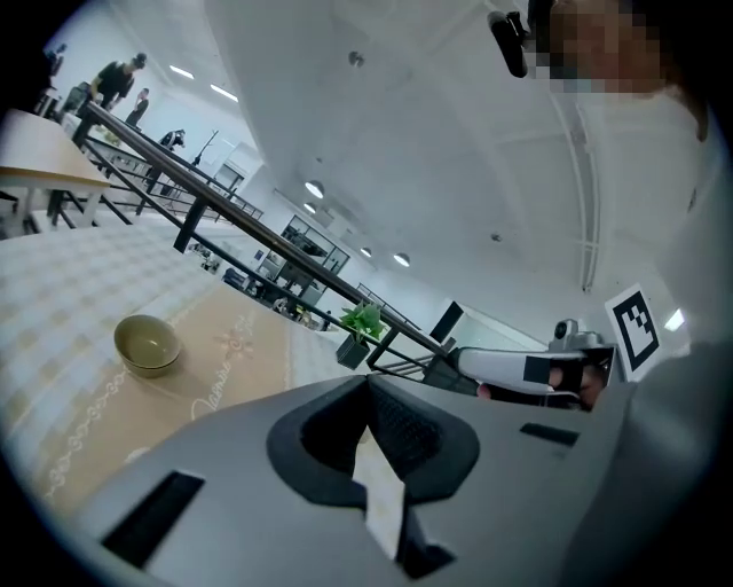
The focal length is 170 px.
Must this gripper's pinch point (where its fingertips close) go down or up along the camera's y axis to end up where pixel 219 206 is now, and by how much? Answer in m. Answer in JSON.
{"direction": "up", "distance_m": 0.456}

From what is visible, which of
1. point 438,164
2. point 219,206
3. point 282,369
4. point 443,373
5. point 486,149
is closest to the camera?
point 282,369

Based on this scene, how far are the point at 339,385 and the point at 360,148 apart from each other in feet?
13.64

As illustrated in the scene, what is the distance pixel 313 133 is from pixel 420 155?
2372mm

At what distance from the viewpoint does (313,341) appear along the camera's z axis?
2.373 feet

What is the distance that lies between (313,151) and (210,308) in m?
4.74

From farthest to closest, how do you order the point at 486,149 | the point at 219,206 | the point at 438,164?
the point at 438,164 > the point at 486,149 > the point at 219,206

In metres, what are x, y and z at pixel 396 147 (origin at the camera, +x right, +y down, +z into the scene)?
(0.566, -2.602, 2.581)

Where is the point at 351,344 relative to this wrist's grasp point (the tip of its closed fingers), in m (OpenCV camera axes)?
(-0.068, 0.169, 0.594)

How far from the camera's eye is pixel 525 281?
10.121 ft

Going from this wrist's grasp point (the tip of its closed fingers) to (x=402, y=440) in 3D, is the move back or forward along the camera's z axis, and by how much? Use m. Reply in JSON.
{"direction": "back", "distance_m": 0.040}

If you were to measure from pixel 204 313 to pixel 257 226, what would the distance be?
526mm

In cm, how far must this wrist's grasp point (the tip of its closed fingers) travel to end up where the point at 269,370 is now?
42.0

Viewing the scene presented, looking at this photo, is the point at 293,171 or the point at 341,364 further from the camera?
the point at 293,171

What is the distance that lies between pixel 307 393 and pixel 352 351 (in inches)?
25.58

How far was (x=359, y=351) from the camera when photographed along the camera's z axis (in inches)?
27.76

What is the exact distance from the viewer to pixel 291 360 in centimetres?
50.2

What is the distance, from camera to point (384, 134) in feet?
8.01

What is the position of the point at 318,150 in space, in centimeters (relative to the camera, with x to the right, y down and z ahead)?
(-111.6, -337.9, 342.7)

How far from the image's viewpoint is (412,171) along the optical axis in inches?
113.78

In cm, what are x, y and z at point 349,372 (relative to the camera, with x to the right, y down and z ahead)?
(-6.6, 34.0, 68.9)

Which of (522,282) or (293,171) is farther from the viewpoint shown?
(293,171)

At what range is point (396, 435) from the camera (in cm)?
7.4

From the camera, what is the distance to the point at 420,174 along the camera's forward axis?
2858mm

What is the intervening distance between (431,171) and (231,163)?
518.1 cm

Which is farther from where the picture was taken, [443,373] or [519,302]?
[519,302]

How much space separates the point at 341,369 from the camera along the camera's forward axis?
2.179 ft
